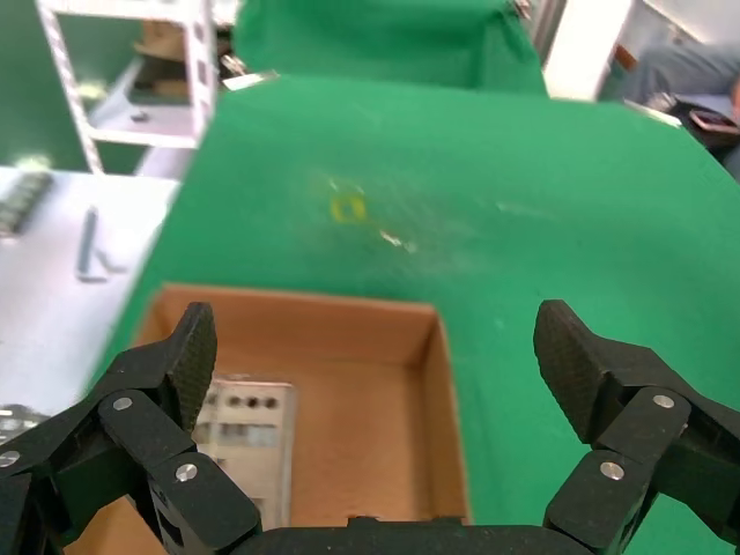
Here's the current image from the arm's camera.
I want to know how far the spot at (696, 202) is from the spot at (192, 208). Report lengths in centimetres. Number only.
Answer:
50.3
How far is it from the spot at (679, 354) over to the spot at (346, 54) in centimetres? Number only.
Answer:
94.0
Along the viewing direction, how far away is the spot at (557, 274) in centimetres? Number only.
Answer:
43.0
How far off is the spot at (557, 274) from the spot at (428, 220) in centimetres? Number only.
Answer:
12.0
